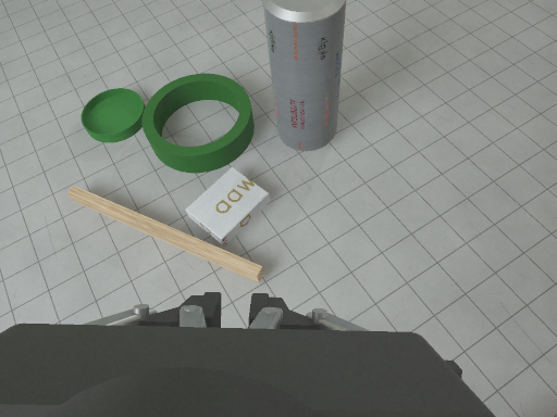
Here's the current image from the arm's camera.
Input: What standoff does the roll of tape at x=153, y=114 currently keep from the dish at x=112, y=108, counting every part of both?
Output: About 1 cm
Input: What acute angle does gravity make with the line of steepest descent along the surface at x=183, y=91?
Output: About 1°
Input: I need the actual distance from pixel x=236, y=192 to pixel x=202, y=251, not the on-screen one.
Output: About 6 cm
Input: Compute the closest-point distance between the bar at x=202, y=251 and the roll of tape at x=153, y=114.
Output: About 5 cm
